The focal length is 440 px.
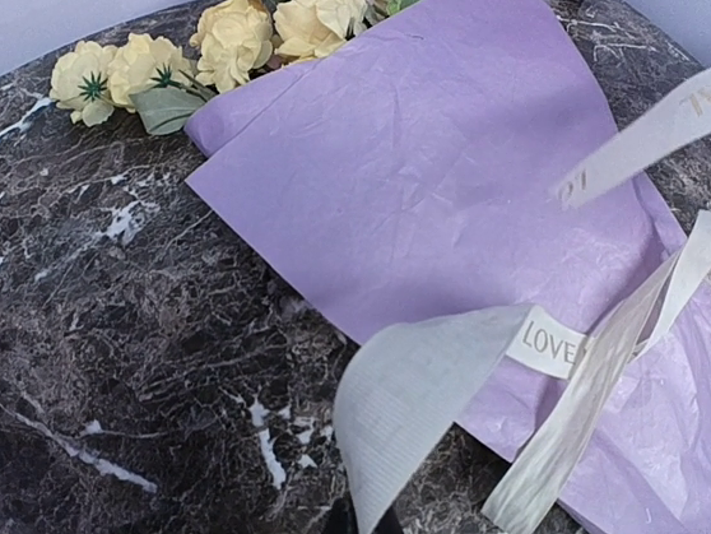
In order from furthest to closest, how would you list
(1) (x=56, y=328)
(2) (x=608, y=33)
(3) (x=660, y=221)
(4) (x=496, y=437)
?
(2) (x=608, y=33) > (3) (x=660, y=221) > (1) (x=56, y=328) > (4) (x=496, y=437)

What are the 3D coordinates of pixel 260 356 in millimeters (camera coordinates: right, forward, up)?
(-43, 191, -40)

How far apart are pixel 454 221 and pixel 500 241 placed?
2.3 cm

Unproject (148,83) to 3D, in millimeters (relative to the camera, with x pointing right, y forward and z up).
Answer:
(-129, 238, 116)

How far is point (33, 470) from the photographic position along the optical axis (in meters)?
0.15

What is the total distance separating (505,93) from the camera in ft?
0.72

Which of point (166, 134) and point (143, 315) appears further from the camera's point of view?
point (166, 134)

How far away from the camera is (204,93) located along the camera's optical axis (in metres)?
0.24

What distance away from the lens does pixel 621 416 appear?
0.537 ft

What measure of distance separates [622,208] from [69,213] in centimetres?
30.4

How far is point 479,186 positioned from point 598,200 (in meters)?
0.06

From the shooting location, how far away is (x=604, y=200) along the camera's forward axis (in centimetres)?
19.6

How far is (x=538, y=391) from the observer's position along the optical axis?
0.545 ft

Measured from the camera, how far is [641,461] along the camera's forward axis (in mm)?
154

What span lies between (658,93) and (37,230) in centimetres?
54.8

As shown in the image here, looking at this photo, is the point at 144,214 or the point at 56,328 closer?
the point at 56,328

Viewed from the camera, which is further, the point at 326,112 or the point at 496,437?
the point at 326,112

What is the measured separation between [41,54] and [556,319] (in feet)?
1.59

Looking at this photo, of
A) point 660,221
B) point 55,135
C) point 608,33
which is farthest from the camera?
point 608,33

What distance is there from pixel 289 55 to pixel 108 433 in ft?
0.71

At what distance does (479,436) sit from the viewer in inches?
6.19

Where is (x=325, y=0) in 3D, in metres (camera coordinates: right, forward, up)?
(-0.016, 0.206, 0.144)

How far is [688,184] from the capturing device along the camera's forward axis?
29.0cm
